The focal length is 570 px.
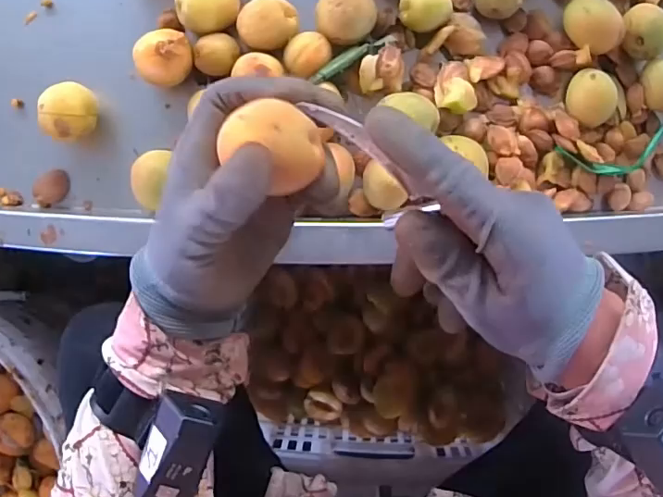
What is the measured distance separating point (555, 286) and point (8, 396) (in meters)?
0.590

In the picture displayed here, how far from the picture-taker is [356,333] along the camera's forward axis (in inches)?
25.64

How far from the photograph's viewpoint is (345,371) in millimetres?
645

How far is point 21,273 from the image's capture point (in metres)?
0.824

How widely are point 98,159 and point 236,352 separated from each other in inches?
7.98

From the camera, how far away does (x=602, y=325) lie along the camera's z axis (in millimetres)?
260

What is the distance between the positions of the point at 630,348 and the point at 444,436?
1.349 ft

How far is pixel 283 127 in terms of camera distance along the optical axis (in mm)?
249

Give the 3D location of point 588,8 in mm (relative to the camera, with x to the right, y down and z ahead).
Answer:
(190, -163, 355)

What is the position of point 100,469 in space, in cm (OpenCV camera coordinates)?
(-12.8, 13.4, 29.5)

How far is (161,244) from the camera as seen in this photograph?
27.6 centimetres

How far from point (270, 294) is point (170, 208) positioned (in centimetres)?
41.5

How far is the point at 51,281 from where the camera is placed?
2.569 ft

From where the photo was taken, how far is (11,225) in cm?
37.4

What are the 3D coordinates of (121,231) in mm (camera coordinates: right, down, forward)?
(-142, -8, 370)

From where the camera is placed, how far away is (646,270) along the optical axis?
0.779 m
